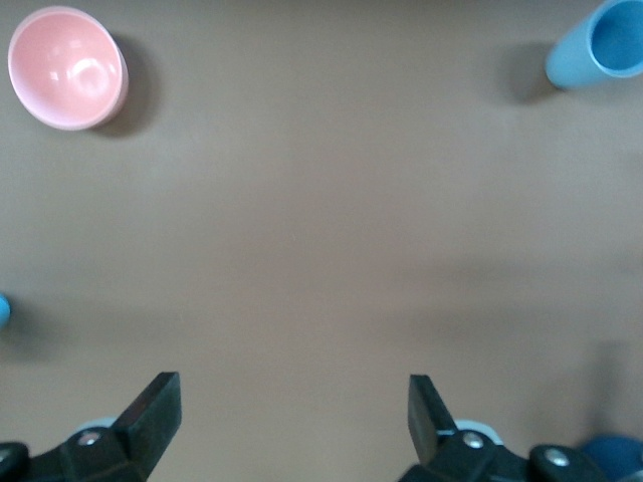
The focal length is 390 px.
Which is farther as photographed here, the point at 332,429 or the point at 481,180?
the point at 332,429

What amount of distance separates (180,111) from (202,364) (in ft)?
1.18

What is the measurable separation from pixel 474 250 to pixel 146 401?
1.640 ft

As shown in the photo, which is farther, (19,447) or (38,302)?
(38,302)

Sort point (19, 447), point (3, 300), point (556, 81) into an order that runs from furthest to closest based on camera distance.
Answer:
point (3, 300), point (556, 81), point (19, 447)

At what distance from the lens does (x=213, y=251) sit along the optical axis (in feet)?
1.80

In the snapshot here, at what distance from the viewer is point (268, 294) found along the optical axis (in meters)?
0.56

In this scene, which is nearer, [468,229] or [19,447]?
[19,447]

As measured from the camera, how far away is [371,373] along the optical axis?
1.882 ft

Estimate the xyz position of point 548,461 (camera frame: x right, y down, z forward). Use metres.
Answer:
(0.055, 0.053, 0.094)

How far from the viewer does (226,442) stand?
59.3 cm

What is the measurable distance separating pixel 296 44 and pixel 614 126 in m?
0.44

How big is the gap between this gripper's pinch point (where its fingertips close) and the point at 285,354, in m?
0.42

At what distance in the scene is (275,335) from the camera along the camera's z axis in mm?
566

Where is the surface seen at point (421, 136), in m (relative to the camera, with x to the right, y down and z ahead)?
(0.131, -0.143, 0.521)

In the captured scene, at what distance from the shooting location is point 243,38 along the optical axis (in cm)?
50.4

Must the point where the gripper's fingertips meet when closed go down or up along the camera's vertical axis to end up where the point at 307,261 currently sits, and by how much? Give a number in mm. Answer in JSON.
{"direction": "up", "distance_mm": 33}

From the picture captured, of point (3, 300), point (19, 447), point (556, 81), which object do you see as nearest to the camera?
point (19, 447)

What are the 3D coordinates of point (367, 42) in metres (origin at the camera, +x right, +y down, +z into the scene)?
(0.056, -0.261, 0.504)

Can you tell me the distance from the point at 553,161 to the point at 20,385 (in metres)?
0.84

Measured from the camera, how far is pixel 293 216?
53.9 cm

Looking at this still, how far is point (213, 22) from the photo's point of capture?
0.50 metres

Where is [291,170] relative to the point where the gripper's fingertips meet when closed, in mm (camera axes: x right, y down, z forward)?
(-33, -158, 366)

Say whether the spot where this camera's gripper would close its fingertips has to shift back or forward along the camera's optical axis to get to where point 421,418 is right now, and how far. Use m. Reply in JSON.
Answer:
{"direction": "back", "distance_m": 0.035}

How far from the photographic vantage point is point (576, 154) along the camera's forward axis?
0.52 metres

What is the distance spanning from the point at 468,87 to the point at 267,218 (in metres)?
0.32

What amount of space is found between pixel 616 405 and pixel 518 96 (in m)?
0.48
